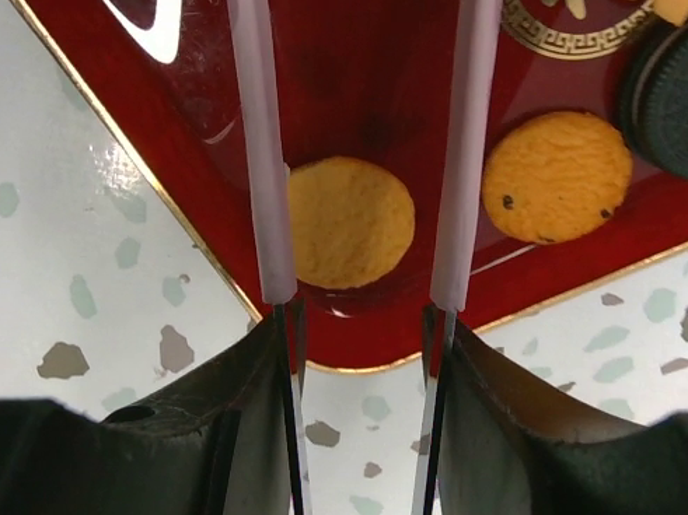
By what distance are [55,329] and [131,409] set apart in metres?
0.128

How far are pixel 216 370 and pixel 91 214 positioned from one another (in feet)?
0.300

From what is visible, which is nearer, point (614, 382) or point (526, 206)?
point (526, 206)

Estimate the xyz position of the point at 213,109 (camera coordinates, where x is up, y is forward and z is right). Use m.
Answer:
(0.039, 0.145, -0.034)

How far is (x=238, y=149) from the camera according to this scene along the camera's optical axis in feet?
0.494

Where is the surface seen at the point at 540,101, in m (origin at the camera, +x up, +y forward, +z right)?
(0.042, 0.146, 0.053)

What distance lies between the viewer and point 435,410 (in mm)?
116

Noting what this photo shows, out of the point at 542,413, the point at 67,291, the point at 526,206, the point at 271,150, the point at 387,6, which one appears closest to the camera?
the point at 542,413

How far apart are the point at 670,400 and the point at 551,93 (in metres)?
0.148

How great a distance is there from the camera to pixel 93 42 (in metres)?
0.126

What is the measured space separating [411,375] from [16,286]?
135mm

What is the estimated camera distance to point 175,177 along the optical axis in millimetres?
141

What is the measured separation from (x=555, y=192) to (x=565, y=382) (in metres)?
0.090

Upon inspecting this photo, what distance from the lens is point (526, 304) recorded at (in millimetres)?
162

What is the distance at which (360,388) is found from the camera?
206 mm

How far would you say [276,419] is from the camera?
0.099 meters

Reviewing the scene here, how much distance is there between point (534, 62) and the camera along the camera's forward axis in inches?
5.52

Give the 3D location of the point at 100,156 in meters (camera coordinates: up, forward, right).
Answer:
(0.028, 0.153, -0.067)

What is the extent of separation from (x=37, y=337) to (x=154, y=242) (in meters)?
0.057

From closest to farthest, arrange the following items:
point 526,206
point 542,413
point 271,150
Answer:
point 542,413
point 271,150
point 526,206

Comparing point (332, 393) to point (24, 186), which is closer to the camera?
point (24, 186)

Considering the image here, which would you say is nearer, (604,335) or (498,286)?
(498,286)

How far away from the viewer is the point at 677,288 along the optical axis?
18.7 centimetres
